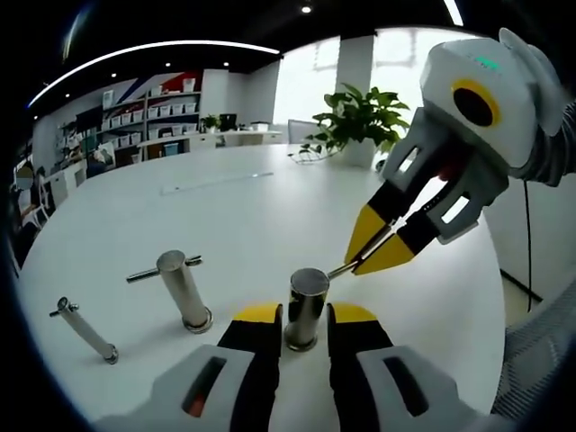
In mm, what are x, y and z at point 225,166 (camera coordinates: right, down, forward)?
(-228, -164, 538)

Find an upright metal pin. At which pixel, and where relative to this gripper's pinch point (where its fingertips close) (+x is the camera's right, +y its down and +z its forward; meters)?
(306, 301), offset (0.000, -0.017, -0.025)

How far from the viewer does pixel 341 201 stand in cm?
37.2

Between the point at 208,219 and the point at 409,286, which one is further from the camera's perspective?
the point at 208,219

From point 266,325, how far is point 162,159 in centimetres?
89.2

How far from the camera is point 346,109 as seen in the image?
0.671 metres

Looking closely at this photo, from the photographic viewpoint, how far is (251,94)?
446.3cm

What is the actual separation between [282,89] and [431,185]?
421.6cm

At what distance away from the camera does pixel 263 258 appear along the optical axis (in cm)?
19.8

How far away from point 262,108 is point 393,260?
16.979ft

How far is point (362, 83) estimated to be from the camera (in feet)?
6.886

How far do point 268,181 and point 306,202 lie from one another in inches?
5.59

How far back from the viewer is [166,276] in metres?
0.084

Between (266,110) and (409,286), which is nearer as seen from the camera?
(409,286)

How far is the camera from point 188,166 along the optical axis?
0.533 m

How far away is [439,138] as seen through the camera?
0.091 metres

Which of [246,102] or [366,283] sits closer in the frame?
[366,283]

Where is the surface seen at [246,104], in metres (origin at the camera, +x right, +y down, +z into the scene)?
(-1.585, -3.410, 4.729)
